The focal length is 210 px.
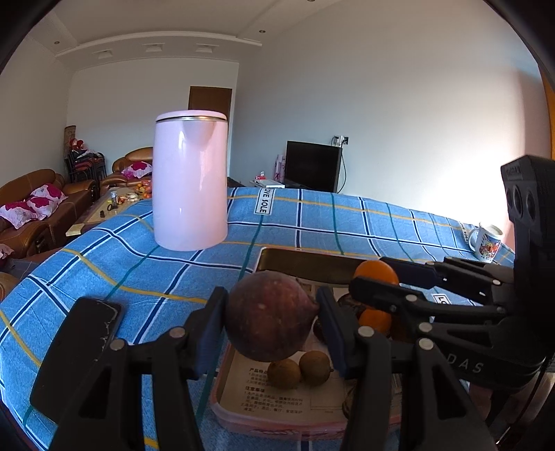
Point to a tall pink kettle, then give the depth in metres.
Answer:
(191, 180), 0.285 metres

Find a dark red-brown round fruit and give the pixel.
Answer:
(270,316)

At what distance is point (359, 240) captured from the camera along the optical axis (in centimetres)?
40.8

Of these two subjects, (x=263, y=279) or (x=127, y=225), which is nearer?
(x=263, y=279)

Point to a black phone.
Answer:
(79, 350)

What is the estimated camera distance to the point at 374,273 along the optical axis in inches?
5.45

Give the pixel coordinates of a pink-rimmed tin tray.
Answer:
(277, 421)

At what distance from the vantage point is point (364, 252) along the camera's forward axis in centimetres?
36.7

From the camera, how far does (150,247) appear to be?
0.31m

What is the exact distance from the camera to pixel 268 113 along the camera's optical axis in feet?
8.89

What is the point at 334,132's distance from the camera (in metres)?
1.74

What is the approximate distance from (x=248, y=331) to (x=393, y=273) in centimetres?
11.1

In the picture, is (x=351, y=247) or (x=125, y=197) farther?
(x=125, y=197)

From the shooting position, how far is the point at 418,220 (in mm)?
465

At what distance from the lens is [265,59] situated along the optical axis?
2.51 meters

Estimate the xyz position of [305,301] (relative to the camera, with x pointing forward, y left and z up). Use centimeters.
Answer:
(10.1, -1.7, -3.2)

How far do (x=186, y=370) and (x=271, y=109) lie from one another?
3165mm

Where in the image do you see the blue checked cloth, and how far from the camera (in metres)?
[138, 278], 0.240 metres

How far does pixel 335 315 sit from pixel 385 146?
1.65m

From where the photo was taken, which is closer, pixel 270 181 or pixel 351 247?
pixel 351 247

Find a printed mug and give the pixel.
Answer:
(487, 241)

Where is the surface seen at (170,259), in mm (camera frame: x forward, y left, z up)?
(286, 148, -32)

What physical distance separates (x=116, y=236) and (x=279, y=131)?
266.5cm
